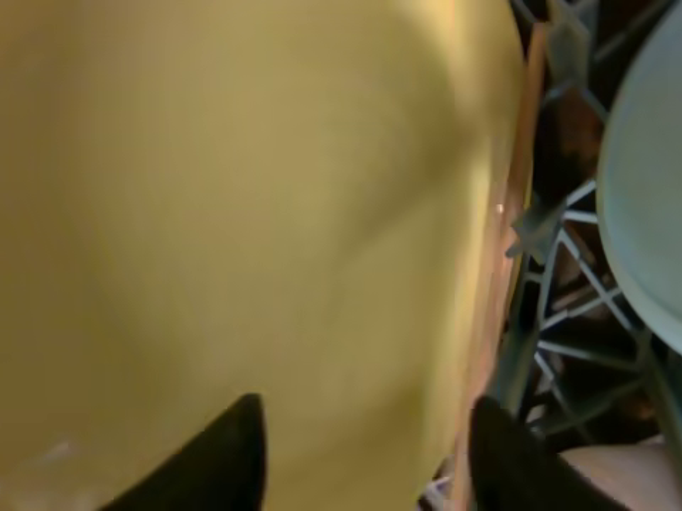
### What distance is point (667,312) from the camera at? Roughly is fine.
I'd say 4 in.

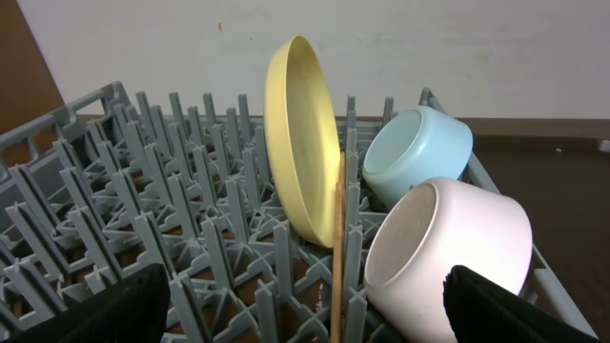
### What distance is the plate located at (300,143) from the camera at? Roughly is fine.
I'd say 12 in.

